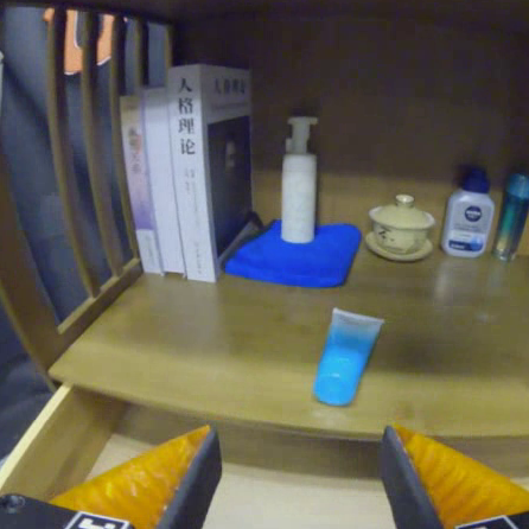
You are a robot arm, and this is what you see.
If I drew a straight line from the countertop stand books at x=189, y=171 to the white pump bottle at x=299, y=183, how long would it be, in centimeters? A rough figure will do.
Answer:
Around 16 centimeters.
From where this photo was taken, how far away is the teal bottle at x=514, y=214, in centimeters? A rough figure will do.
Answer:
The teal bottle at x=514, y=214 sits about 47 centimeters away.
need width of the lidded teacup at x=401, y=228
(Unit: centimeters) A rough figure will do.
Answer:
It measures about 8 centimeters.
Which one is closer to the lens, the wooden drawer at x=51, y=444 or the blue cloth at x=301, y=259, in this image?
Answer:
The closer one is the wooden drawer.
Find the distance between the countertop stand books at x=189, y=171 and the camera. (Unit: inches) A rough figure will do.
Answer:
Close to 14 inches.
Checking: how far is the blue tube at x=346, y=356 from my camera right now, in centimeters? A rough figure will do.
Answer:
The camera is 28 centimeters from the blue tube at x=346, y=356.
